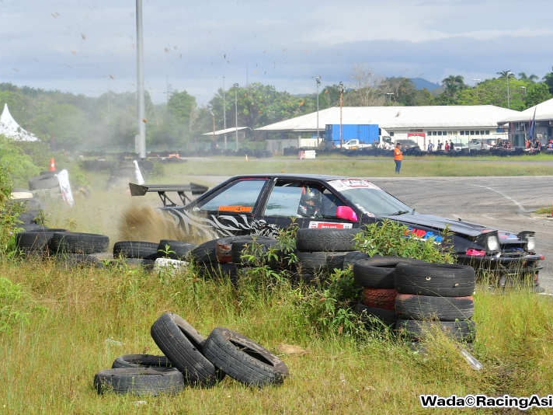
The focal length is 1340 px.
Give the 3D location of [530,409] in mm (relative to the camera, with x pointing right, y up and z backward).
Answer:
(1562, -1238, -8213)

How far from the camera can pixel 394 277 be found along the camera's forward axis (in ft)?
35.3

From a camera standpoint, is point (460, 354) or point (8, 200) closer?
point (460, 354)

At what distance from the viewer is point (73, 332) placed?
1214 centimetres

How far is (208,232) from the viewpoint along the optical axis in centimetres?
1814

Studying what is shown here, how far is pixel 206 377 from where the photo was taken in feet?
30.4

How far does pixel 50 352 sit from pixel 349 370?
8.30 feet

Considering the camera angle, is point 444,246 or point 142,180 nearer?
point 444,246

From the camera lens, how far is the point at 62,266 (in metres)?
15.9

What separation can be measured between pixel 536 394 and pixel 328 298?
3466 mm

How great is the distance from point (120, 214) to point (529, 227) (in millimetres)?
11753

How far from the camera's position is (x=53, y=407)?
27.8 feet

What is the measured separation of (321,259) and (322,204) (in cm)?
385

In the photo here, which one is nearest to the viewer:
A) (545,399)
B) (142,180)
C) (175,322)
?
(545,399)

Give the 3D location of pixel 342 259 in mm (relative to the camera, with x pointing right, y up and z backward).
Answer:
(626, -487, -12607)

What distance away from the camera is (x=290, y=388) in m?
9.09

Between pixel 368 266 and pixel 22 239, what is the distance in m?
6.89

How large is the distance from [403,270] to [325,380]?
1610 millimetres

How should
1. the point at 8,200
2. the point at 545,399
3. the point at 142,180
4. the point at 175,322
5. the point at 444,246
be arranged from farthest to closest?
the point at 142,180 → the point at 8,200 → the point at 444,246 → the point at 175,322 → the point at 545,399

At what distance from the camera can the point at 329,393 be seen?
8.80m

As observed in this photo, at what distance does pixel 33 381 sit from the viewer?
9428 millimetres

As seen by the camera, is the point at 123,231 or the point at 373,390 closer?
the point at 373,390

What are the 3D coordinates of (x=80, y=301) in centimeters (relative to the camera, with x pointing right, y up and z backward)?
(-196, -93, -1337)
